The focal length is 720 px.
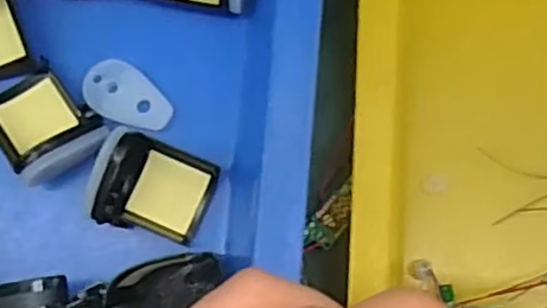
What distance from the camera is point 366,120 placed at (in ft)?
0.846

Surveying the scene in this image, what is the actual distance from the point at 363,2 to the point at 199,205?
0.323 ft

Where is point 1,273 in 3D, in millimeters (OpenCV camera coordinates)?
(-105, 46, 279)

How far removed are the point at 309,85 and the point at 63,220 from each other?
0.356 ft

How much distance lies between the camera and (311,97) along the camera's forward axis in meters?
0.252

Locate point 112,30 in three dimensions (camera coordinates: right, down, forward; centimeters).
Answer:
(-6.3, -4.9, 28.3)

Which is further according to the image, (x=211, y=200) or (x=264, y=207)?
(x=211, y=200)

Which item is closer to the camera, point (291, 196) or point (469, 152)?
point (291, 196)

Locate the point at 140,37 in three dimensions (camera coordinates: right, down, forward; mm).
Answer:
(-52, -46, 285)

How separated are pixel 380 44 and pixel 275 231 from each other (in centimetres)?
8.0

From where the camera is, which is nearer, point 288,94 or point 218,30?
point 288,94

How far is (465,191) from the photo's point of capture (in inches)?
11.01

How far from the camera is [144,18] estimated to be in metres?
0.285

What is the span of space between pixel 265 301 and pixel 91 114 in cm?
13.4

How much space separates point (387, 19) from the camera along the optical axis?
26.5 cm

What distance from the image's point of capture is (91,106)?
27.7 centimetres

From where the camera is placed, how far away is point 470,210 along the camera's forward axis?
280 millimetres

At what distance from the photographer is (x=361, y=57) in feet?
0.863

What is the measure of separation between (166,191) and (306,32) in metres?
0.080

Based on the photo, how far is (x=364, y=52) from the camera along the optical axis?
0.263 meters

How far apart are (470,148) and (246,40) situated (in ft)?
0.320
